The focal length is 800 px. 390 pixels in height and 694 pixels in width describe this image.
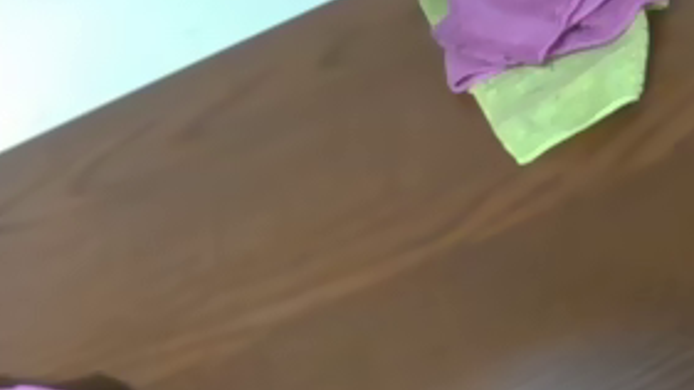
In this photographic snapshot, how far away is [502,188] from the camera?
0.52 metres

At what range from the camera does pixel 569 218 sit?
48.5 cm

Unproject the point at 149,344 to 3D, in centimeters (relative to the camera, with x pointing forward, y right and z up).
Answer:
(56.4, -13.0, -10.1)

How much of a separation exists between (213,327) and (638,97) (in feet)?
1.05

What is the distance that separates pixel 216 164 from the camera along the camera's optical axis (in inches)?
26.43

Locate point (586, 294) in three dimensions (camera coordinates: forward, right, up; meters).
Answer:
(0.444, 0.138, -0.057)

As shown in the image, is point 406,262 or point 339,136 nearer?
point 406,262

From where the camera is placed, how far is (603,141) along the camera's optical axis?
0.51m

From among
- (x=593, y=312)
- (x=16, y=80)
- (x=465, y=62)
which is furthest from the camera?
(x=16, y=80)

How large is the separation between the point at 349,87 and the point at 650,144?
0.26 metres

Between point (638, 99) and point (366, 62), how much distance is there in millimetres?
242

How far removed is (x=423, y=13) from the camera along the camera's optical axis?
693 mm

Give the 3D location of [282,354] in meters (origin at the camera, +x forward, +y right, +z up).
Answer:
(0.509, -0.038, -0.100)

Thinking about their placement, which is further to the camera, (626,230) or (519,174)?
(519,174)

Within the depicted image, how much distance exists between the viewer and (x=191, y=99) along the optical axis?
750 mm

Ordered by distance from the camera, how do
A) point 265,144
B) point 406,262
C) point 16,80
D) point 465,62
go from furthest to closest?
point 16,80 > point 265,144 > point 465,62 > point 406,262

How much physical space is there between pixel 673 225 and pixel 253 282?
28.1 centimetres

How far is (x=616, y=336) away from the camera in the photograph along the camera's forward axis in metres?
0.42

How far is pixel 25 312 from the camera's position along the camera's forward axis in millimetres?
642

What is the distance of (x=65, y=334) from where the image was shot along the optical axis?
0.61m

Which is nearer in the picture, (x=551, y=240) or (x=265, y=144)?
(x=551, y=240)

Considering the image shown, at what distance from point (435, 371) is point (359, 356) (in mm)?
52

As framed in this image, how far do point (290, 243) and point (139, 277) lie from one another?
0.12m
